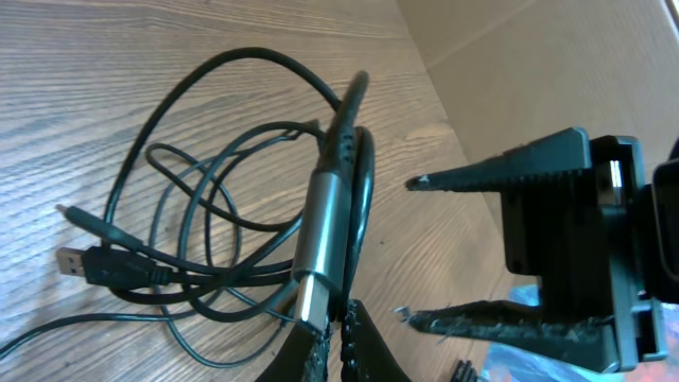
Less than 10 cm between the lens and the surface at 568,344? No
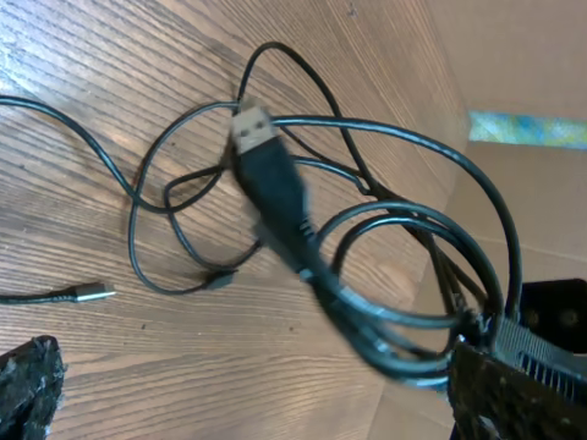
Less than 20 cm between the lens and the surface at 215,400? No
